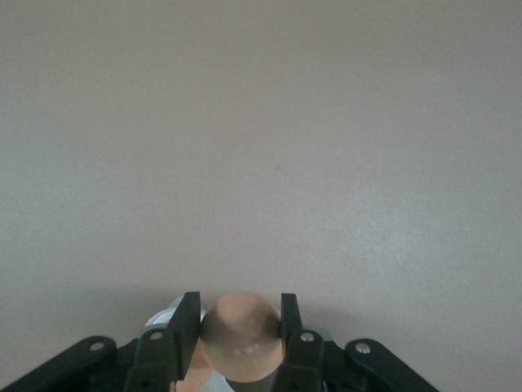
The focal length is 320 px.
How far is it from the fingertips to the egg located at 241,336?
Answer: It's 0.9 in.
